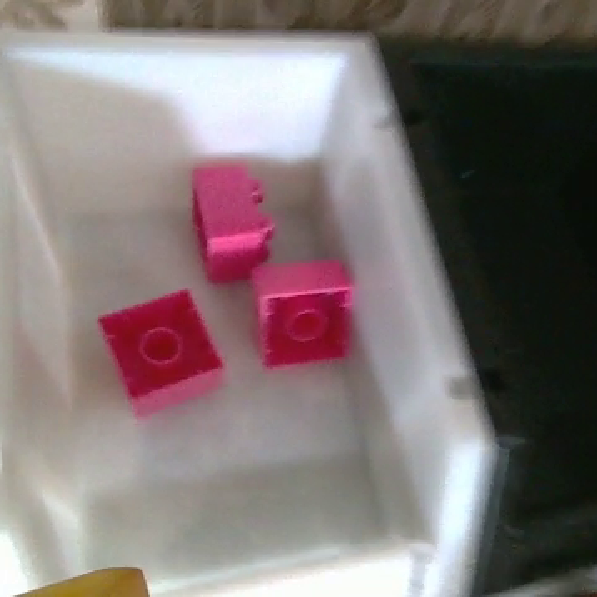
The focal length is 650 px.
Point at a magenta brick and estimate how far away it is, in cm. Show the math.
Pixel: (234, 230)
Edges: (220, 166), (246, 279)
Span in the image = √((246 − 220)² + (279 − 166)²) = 116 px
Physical span ≈ 4.2 cm
Depth = focal length × physical span ÷ span in the image = 650 × 4.2 ÷ 116 = 23.5 cm
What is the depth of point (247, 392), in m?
0.237
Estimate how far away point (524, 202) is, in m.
0.301
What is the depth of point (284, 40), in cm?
20.8
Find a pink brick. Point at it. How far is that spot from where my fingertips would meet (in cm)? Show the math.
Where the fingertips would meet: at (383, 595), depth ≈ 9.4 cm
Pink brick: at (159, 341), depth ≈ 21.5 cm
Ahead = object depth − fingertip depth = 21.5 − 9.4 = 12.1 cm
Right of the fingertips ≈ -7.2 cm
Down from the fingertips ≈ -4.0 cm
Total distance = √(ahead² + right² + down²) = √(12.1² + (-7.2)² + (-4.0)²) = 14.6 cm
